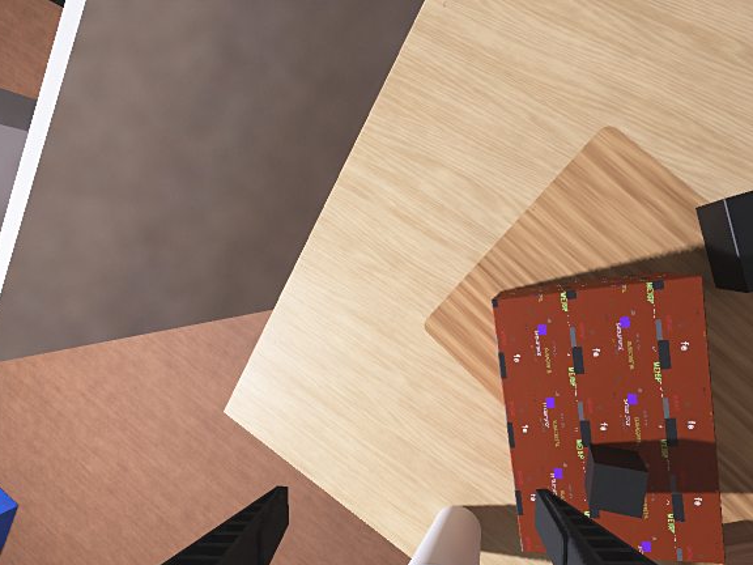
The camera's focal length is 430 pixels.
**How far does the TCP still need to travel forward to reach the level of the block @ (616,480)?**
120 mm.

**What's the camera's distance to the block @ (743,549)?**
361 mm.

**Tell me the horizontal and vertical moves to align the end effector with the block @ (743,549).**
Right: 277 mm and down: 140 mm.

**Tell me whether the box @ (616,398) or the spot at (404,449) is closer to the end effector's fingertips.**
The box @ (616,398).

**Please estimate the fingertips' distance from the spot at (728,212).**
311 mm.

